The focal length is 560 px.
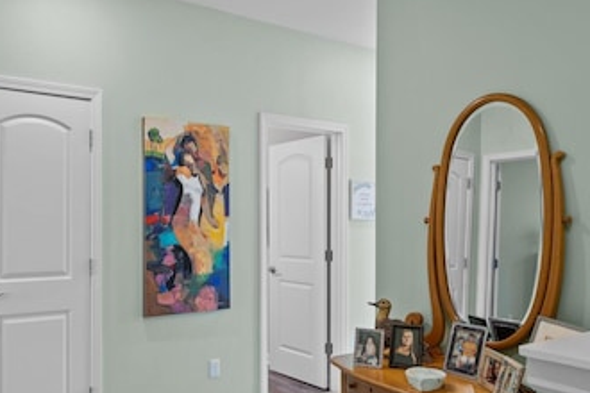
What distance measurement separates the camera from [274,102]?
160 inches

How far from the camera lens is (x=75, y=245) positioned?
3074 millimetres

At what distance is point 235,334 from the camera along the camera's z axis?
3748 millimetres

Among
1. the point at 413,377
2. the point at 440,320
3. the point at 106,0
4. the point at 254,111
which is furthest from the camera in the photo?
the point at 254,111

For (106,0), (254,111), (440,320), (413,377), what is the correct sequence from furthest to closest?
(254,111), (106,0), (440,320), (413,377)

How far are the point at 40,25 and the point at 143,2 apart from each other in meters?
0.68

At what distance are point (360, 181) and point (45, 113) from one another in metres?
2.52

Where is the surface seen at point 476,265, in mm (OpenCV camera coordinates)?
(763, 300, 2484)

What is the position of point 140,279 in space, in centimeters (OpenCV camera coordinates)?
(-96, 51, 333)

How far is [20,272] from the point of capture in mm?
2871

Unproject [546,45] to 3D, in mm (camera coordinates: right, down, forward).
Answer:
(972, -589, 2356)

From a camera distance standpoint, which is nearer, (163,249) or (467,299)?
(467,299)

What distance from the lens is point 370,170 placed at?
4.71m

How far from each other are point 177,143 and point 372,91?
6.22ft

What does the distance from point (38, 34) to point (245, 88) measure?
1.40 m

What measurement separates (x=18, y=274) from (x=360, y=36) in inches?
118

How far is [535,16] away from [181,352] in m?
2.64

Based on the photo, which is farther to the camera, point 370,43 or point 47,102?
point 370,43

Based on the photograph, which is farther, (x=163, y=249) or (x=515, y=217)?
(x=163, y=249)

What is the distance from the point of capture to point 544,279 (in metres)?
2.24

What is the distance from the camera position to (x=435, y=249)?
2.64 metres

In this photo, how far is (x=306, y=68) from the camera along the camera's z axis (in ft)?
14.0

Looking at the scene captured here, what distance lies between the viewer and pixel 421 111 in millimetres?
2827
